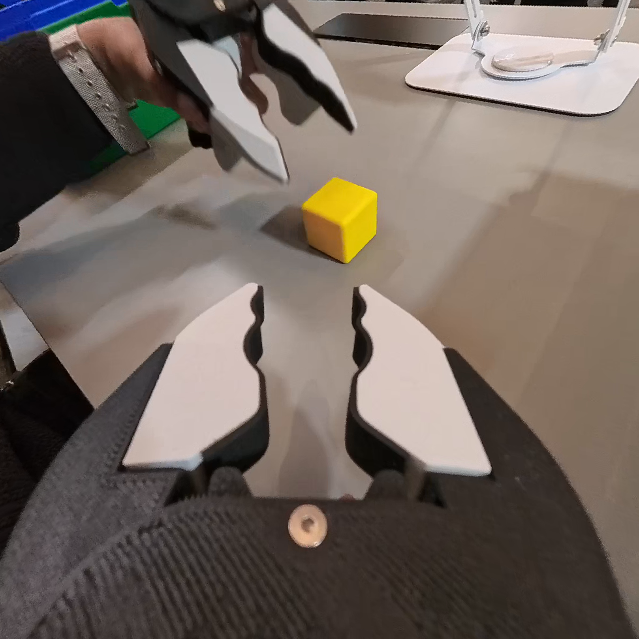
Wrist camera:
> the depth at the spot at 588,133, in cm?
29.5cm
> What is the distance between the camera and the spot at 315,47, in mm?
209mm
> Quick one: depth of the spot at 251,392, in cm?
7.9cm
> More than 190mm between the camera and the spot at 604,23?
Yes
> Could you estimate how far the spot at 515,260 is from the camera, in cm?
23.1cm
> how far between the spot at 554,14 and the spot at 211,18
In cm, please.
53.7cm
